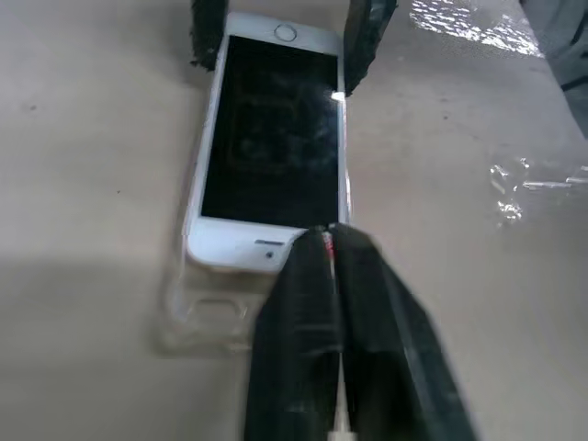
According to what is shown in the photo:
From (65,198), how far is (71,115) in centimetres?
3.8

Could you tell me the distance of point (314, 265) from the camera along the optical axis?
7.4 cm

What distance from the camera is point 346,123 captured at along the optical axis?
16.4 centimetres

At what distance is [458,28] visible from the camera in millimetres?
219

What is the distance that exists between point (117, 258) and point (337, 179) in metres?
0.08

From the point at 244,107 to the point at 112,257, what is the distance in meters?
0.07

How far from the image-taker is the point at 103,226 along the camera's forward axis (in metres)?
0.12

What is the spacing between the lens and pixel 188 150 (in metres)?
0.14

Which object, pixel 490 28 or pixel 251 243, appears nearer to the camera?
pixel 251 243

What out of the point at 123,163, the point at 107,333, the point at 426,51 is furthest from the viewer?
the point at 426,51

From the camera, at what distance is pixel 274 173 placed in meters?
0.13

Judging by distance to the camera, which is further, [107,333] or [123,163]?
[123,163]

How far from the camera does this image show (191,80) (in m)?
0.16

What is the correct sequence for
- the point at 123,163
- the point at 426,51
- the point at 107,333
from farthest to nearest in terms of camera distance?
the point at 426,51 → the point at 123,163 → the point at 107,333

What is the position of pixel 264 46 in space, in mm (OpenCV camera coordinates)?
(-13, -75, 153)

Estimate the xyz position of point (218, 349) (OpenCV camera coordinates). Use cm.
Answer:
(-2.2, 3.7, 10.6)

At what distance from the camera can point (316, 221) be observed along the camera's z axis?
0.403 ft

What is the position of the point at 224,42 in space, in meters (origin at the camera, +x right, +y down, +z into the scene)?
(-0.029, -0.075, 0.150)

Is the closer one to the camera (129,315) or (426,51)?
(129,315)

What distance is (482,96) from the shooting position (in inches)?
7.54

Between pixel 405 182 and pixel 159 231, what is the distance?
0.331 feet

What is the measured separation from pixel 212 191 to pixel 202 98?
0.06 m

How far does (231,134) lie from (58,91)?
0.248 feet
